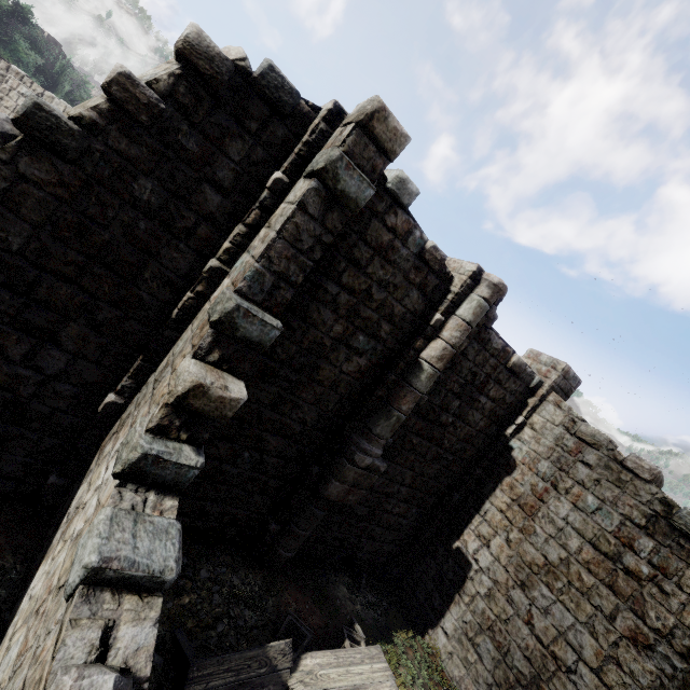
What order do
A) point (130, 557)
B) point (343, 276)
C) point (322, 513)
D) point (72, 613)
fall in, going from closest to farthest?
1. point (72, 613)
2. point (130, 557)
3. point (343, 276)
4. point (322, 513)

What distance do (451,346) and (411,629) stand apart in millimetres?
7878

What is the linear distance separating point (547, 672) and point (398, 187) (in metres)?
10.4

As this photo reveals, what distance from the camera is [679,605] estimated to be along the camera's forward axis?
258 inches

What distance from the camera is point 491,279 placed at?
748cm

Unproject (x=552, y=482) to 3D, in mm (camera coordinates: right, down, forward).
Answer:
(5428, 3595, 9023)

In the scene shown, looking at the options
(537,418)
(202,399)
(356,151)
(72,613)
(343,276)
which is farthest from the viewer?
(537,418)

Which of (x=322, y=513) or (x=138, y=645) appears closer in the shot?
(x=138, y=645)

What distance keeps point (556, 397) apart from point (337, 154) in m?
9.23

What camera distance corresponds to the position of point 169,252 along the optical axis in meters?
5.28

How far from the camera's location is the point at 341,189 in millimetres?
4789

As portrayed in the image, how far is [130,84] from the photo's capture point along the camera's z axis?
4352 mm

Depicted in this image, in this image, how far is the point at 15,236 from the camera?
4.50m

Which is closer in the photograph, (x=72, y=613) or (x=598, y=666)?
(x=72, y=613)

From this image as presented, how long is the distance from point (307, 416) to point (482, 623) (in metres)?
6.91

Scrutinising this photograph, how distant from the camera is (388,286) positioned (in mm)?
7094

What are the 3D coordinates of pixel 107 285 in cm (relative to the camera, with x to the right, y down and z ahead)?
(-352, -89, 511)

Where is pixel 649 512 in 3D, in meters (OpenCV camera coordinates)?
(6.60, 3.63, 7.48)

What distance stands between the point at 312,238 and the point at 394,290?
8.86ft

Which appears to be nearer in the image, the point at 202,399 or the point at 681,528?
the point at 202,399

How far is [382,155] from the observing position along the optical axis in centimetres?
501

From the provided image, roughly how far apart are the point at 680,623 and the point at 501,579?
10.9 feet

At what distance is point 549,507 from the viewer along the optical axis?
346 inches
